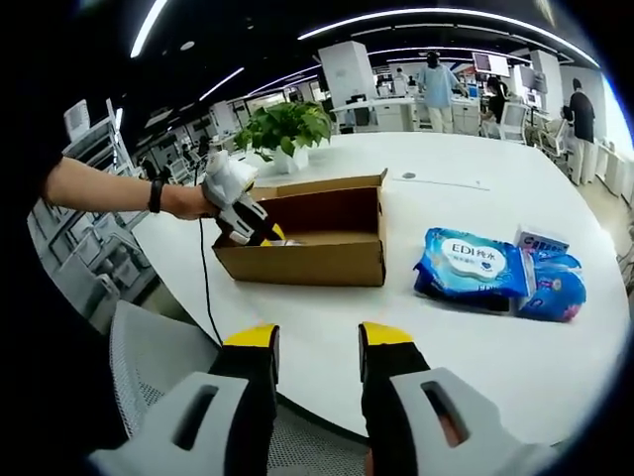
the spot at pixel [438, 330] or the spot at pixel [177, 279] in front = The spot at pixel [438, 330].
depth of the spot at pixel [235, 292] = 36.9 cm.
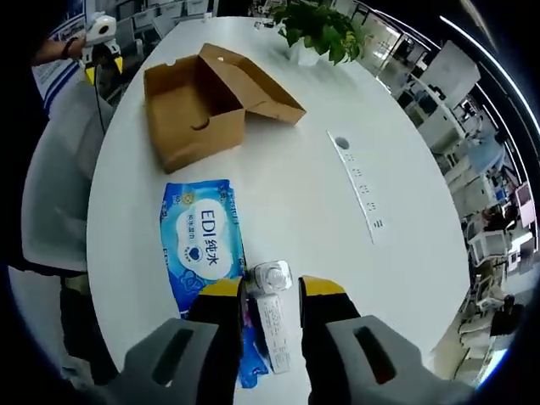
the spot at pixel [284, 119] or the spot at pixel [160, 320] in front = The spot at pixel [160, 320].
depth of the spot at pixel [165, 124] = 32.0 cm.
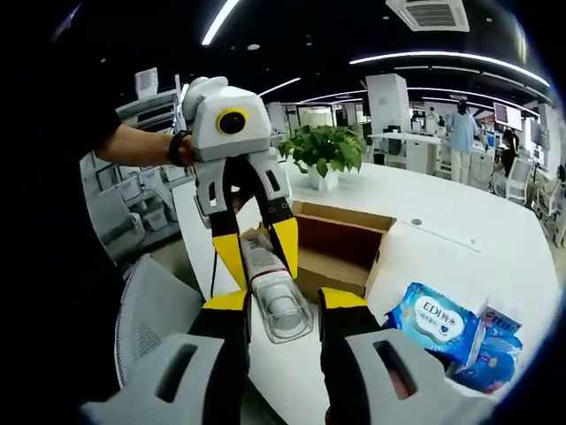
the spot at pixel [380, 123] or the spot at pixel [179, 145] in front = The spot at pixel [179, 145].
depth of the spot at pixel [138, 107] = 151.3 cm.
